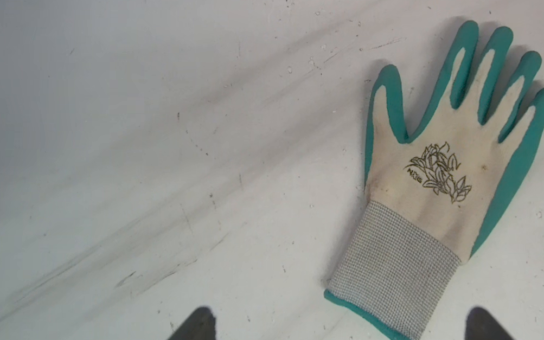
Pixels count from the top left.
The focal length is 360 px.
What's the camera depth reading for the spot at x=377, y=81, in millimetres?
260 mm

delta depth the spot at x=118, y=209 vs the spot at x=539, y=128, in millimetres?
88 mm

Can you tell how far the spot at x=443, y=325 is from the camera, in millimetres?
245 mm

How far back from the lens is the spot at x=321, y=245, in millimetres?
272 mm

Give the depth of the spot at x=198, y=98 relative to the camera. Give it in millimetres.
313 mm

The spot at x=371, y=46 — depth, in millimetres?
283 mm

